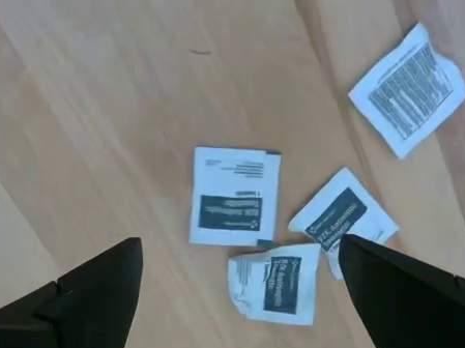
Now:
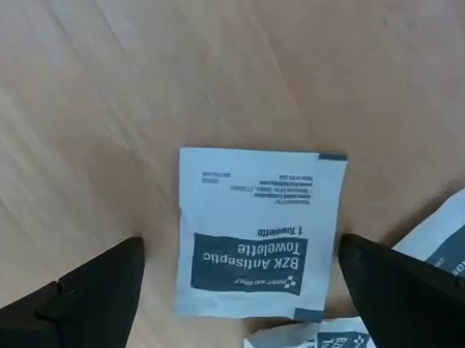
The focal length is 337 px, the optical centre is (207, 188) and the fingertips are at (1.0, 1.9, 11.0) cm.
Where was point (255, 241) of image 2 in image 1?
[234, 198]
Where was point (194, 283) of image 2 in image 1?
[200, 224]
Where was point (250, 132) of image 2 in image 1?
[230, 139]
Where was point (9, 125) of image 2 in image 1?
[103, 133]
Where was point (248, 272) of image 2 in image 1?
[230, 218]
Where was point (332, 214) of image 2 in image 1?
[275, 184]
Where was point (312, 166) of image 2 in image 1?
[263, 157]
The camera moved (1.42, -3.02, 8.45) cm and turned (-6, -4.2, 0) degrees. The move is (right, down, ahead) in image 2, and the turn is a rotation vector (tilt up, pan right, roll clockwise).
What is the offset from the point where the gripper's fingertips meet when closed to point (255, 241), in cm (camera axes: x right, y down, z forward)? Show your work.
Same point in image 1: (234, 198)
Lens distortion: small
With the camera's turn undone = (234, 198) rotated by (6, 4.2, 0) degrees = (259, 163)
Shift in y = 163 − 241 = -78 px
Pixels from centre = 163 − 188 = -25 px
Depth = (focal length × move down − pixels from centre × move ahead) / shift = (337 × (-3.02) − (-25) × 8.45) / (-78) = (-1017.74 − (-211.25)) / (-78) = -806.49 / (-78) = 10.3 cm
Right of the camera = (x − centre x) × depth / focal length = (255 − 207) × 10.3 / 337 = 1.5 cm
Down from the camera = (y − centre y) × depth / focal length = (241 − 188) × 10.3 / 337 = 1.6 cm
From the fingertips = (right, down, depth) − fingertips = (1.5, 1.6, 10.3) − (1.0, 1.9, 11.0) = (0.5, -0.3, -0.7) cm
Between the fingers? yes
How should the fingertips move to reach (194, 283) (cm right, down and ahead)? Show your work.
Same point in image 1: (200, 224)
Lens distortion: small
With the camera's turn undone = (200, 224) rotated by (6, 4.2, 0) degrees = (225, 189)
Shift in y = 189 − 283 = -94 px
Pixels from centre = 189 − 188 = 1 px
Depth = (focal length × move down − pixels from centre × move ahead) / shift = (337 × (-3.02) − 1 × 8.45) / (-94) = (-1017.74 − 8.45) / (-94) = -1026.19 / (-94) = 10.9 cm
Right of the camera = (x − centre x) × depth / focal length = (194 − 207) × 10.9 / 337 = -0.4 cm
Down from the camera = (y − centre y) × depth / focal length = (283 − 188) × 10.9 / 337 = 3.1 cm
From the fingertips = (right, down, depth) − fingertips = (-0.4, 3.1, 10.9) − (1.0, 1.9, 11.0) = (-1.4, 1.2, -0.1) cm
Between the fingers? maybe
